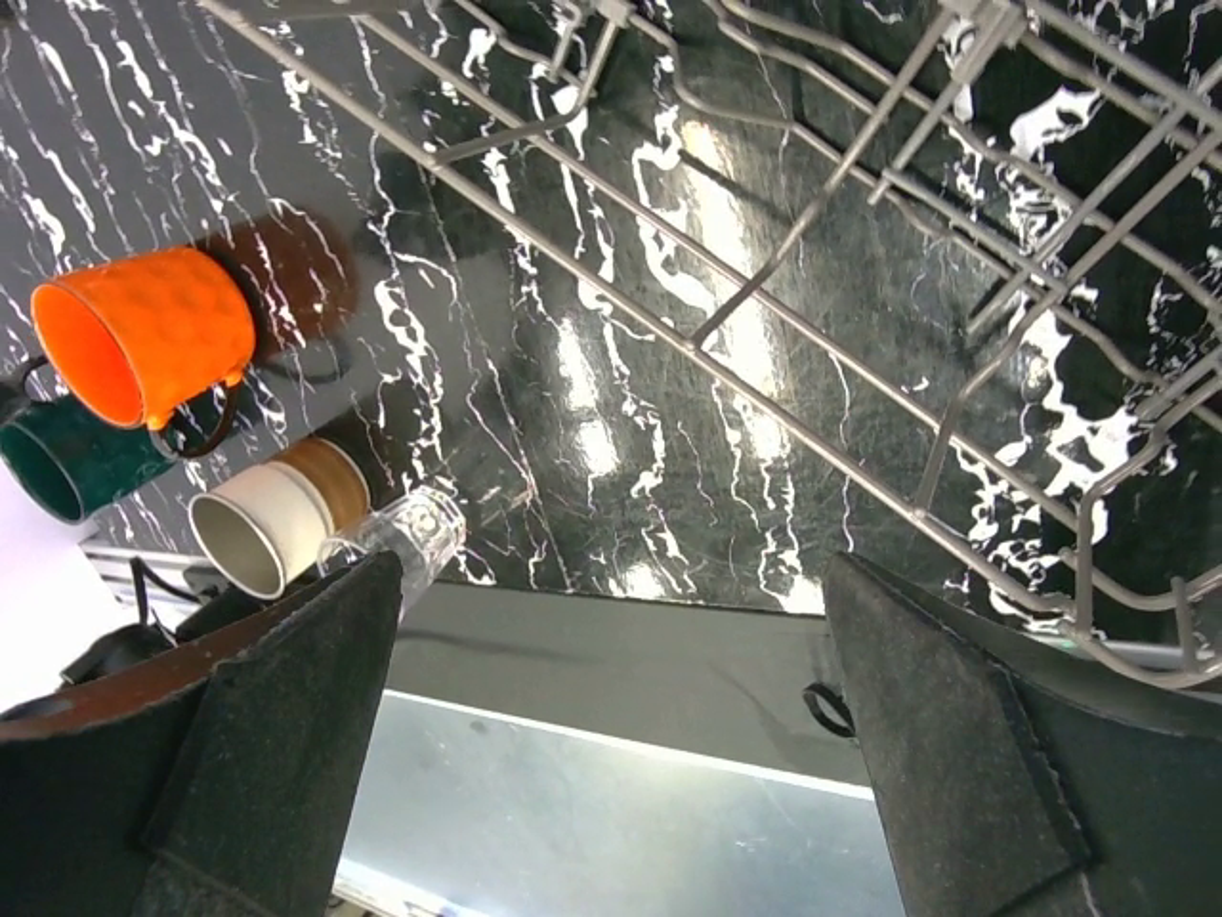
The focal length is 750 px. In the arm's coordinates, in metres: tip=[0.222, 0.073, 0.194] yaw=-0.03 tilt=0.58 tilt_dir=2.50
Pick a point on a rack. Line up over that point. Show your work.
Rack: at (1033, 287)
Where the gripper would land: (813, 322)
Gap right in the image ≈ 0.067 m
Gap up in the image ≈ 0.012 m
Image right, in the arm's axes = (cos(yaw), sin(yaw)) = (cos(-0.03), sin(-0.03)) = (1.000, -0.030)
Image up, in the arm's axes = (-sin(yaw), cos(yaw)) = (0.030, 1.000)
Move = gap right × image right + gap up × image up = 0.067 × (1.000, -0.030) + 0.012 × (0.030, 1.000) = (0.067, 0.010) m
New position = tip + move = (0.222, 0.073) + (0.067, 0.010) = (0.289, 0.083) m
Distance to move = √(0.067² + 0.010²) = 0.068 m
Lined up already (within 0.02 m)? 0.068 ≥ 0.02, so no
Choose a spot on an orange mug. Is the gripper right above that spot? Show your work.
Orange mug: at (149, 329)
Where the gripper would land: (813, 322)
Gap right in the image ≈ -0.356 m
Gap up in the image ≈ -0.052 m
Image right, in the arm's axes = (cos(yaw), sin(yaw)) = (cos(-0.03), sin(-0.03)) = (1.000, -0.030)
Image up, in the arm's axes = (-sin(yaw), cos(yaw)) = (0.030, 1.000)
Move = gap right × image right + gap up × image up = -0.356 × (1.000, -0.030) + (-0.052) × (0.030, 1.000) = (-0.358, -0.041) m
New position = tip + move = (0.222, 0.073) + (-0.358, -0.041) = (-0.136, 0.032) m
Distance to move = √((-0.358)² + (-0.041)²) = 0.360 m
Lined up (within 0.02 m)? 0.360 ≥ 0.02, so no
